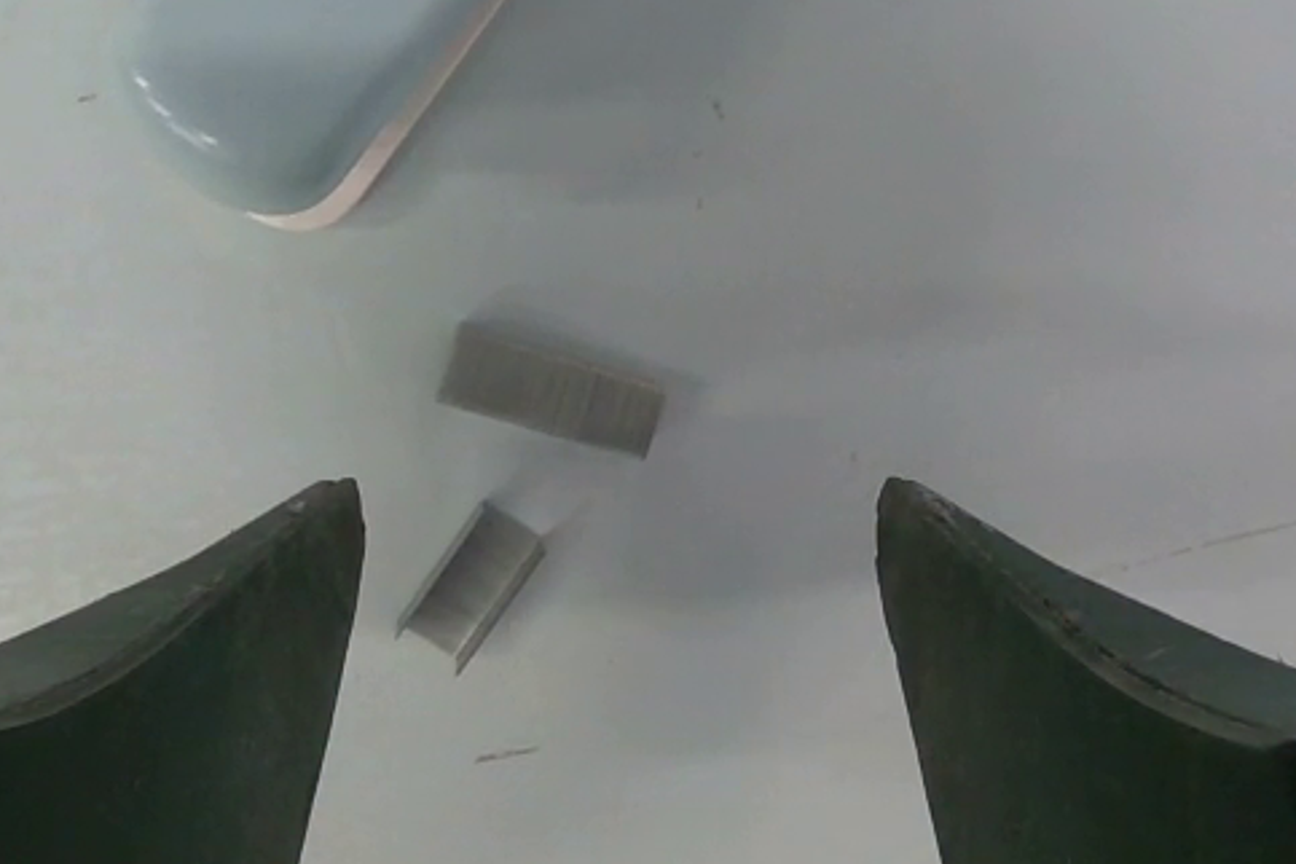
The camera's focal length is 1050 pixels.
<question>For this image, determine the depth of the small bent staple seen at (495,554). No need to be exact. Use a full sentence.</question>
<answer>Looking through the camera, the small bent staple seen at (495,554) is about 0.18 m away.</answer>
